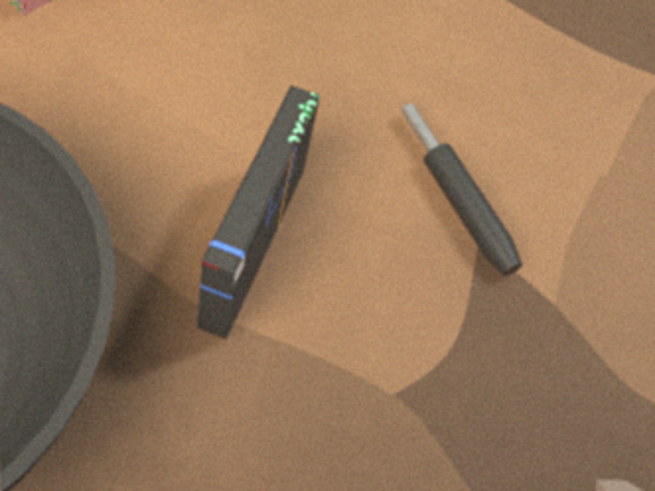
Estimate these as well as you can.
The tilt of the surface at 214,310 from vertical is 0 degrees.
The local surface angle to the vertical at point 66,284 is 35 degrees.
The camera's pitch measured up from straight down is 32 degrees.
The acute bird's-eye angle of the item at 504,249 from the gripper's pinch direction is 64 degrees.
